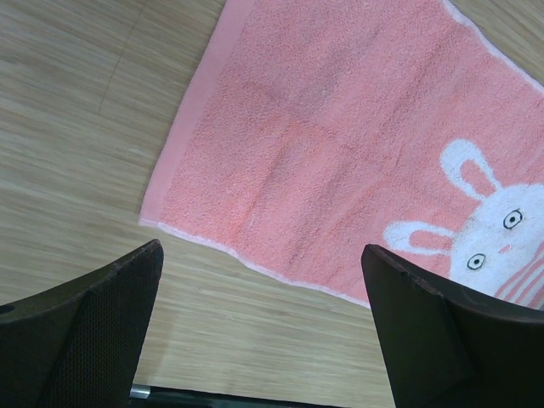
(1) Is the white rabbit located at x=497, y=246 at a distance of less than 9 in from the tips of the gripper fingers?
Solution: No
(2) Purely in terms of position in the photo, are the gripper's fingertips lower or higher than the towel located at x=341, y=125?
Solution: Lower
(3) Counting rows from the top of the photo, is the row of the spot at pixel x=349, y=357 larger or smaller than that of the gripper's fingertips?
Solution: Larger
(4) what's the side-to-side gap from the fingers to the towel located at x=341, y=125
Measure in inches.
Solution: 2.2 to the right
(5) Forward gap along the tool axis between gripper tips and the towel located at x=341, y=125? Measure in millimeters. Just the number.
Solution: 122
